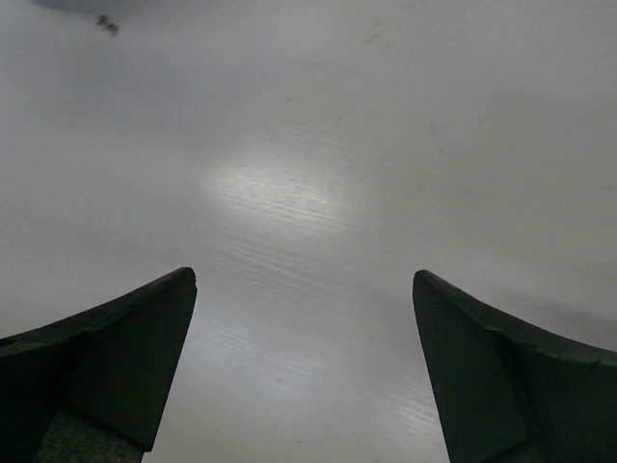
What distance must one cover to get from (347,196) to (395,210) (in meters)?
0.038

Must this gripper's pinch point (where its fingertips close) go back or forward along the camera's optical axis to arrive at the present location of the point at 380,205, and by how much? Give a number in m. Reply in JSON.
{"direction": "forward", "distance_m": 0.138}

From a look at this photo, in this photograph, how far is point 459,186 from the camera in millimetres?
272

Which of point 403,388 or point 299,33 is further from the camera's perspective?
point 299,33

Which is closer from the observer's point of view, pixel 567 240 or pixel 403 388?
pixel 567 240

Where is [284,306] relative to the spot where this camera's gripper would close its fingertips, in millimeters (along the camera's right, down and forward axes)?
(-20, 43, 155)

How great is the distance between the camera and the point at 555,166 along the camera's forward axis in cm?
25.6

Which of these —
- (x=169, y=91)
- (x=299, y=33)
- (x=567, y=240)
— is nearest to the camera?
(x=567, y=240)

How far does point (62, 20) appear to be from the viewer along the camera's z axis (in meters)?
0.375

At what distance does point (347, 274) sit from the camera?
0.958 ft

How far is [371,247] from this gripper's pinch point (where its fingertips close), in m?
0.146

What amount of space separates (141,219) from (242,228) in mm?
102

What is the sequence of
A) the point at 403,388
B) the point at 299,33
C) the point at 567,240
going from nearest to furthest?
the point at 567,240 < the point at 403,388 < the point at 299,33

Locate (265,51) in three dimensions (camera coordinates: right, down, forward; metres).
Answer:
(-0.043, -0.149, 0.316)

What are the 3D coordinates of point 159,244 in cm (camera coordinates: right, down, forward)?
(-14.1, 1.4, 33.7)

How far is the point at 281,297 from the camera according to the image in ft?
1.002

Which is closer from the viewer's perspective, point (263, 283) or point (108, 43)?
point (263, 283)

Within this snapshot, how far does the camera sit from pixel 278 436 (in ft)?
0.992

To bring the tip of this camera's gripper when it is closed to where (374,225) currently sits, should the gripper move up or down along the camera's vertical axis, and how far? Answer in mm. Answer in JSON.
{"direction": "up", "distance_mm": 22}

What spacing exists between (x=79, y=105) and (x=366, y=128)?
0.284 meters

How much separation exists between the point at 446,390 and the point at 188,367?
0.895 feet

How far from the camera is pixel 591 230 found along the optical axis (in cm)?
25.0

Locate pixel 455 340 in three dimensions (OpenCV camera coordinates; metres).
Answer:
(0.038, 0.030, 0.103)

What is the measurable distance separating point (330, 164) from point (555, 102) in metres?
0.163

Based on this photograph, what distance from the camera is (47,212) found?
0.372 m

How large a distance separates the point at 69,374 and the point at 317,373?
0.790ft

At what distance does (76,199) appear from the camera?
363 mm
